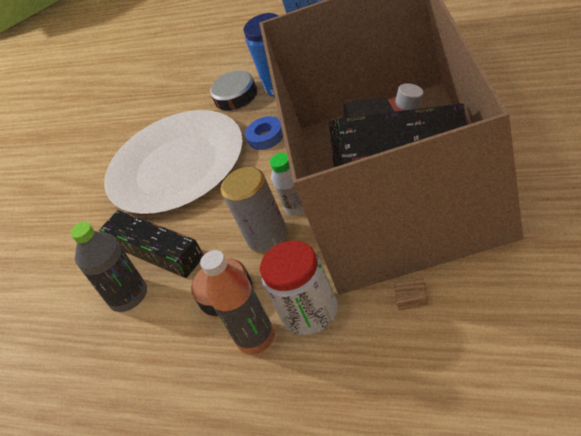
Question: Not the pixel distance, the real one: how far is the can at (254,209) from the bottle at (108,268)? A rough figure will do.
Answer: 9 inches

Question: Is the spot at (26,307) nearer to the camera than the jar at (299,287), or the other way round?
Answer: the jar at (299,287)

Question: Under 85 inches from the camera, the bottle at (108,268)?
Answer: yes

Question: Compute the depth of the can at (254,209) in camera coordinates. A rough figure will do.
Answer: 42 inches

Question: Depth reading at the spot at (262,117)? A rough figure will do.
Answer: 53 inches

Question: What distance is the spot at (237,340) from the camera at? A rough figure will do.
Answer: 39 inches

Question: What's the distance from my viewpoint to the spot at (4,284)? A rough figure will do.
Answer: 50 inches

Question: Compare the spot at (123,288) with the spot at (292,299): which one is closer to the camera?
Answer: the spot at (292,299)

